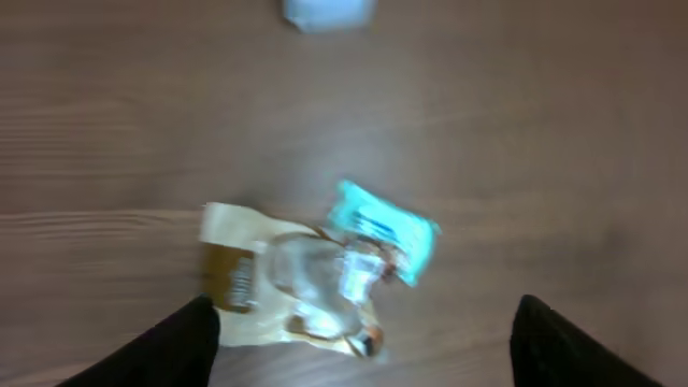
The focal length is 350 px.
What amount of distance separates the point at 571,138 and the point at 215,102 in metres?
0.461

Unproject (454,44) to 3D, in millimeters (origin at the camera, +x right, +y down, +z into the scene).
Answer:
(141, -193, 449)

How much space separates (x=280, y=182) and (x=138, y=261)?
0.177 meters

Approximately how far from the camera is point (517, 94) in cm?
45.9

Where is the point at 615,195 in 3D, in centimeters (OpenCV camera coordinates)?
(37.2, 0.1, 47.5)

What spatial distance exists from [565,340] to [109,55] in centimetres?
47.8

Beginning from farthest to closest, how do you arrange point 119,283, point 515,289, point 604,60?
point 604,60
point 515,289
point 119,283

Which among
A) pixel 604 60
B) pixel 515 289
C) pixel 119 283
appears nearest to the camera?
pixel 119 283

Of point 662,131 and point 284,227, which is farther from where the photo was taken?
point 662,131

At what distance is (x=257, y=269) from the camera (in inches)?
15.64

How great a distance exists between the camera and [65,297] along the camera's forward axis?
0.368m

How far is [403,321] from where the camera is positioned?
0.423 metres

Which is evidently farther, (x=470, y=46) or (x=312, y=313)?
(x=470, y=46)

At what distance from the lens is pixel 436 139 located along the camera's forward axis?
439mm

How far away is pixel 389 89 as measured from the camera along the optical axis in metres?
0.433

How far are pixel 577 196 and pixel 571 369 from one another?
1.587 feet

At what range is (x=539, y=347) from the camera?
0.078 metres

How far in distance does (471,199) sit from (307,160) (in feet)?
0.692

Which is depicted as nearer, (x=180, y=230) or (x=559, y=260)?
(x=180, y=230)

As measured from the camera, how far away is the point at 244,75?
16.01 inches

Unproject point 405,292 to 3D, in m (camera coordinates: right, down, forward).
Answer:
(0.074, 0.120, 0.425)

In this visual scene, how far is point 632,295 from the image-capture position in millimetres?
473

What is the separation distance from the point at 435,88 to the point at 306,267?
0.896 ft
